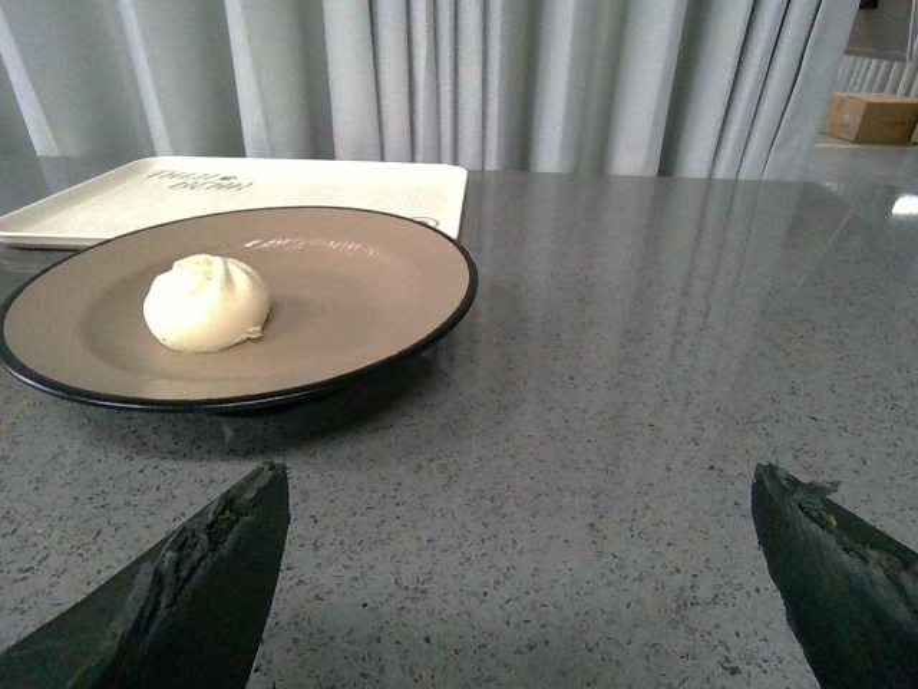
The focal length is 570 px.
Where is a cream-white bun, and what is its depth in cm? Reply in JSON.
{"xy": [208, 302], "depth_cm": 26.2}
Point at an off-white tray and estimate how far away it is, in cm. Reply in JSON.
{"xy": [316, 188], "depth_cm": 60.9}
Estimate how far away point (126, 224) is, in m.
0.51
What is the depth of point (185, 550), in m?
0.07
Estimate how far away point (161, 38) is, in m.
0.63
